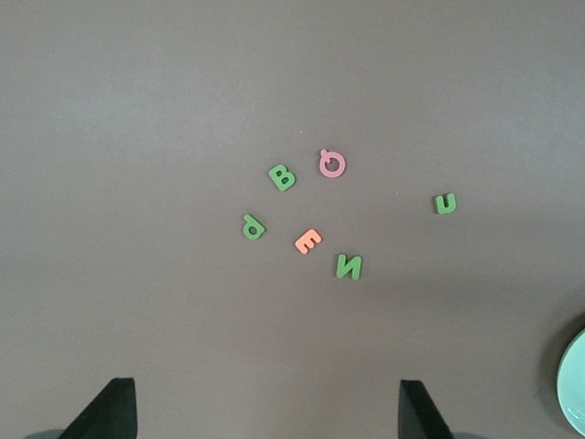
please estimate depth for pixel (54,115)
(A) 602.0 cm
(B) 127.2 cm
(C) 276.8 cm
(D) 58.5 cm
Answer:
D
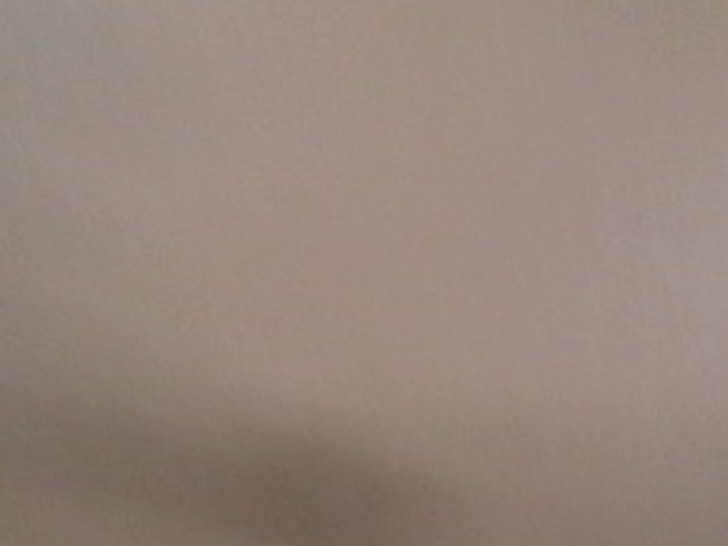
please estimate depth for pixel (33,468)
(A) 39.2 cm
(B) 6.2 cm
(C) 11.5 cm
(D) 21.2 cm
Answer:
D
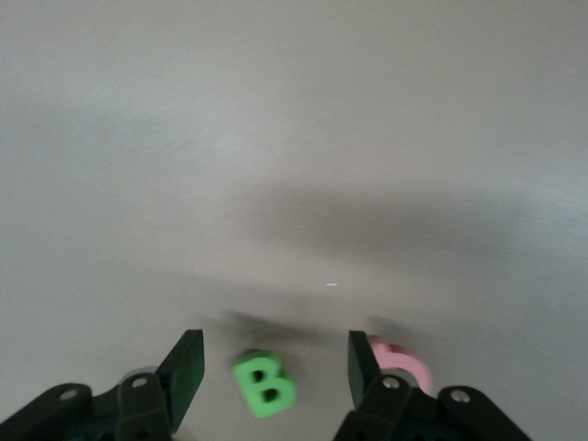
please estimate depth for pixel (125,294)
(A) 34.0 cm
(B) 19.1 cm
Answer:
B
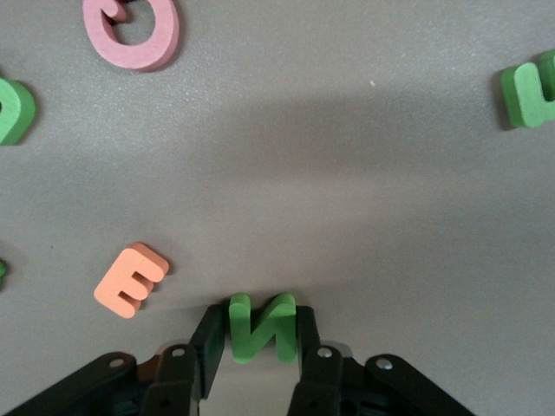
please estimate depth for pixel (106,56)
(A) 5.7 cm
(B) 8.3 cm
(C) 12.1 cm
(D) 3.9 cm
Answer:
C
